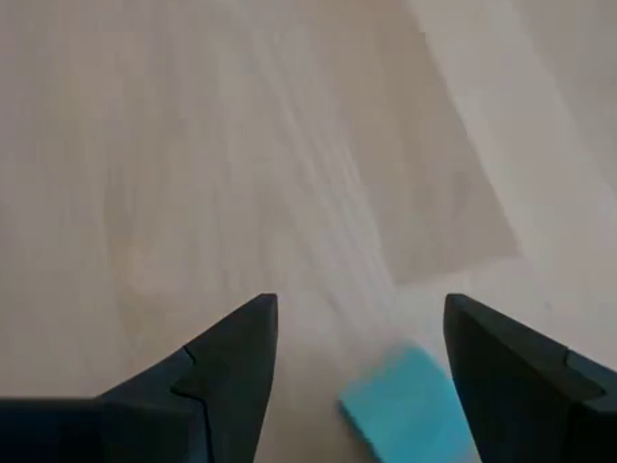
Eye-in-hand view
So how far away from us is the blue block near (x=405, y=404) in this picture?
Estimated at 125 millimetres.

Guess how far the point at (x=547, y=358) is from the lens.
It's 69 millimetres away.

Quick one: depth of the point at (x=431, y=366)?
About 138 millimetres.

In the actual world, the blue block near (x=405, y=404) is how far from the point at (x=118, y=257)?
It's about 108 millimetres.

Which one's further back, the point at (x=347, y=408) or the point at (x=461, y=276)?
The point at (x=461, y=276) is the more distant one.

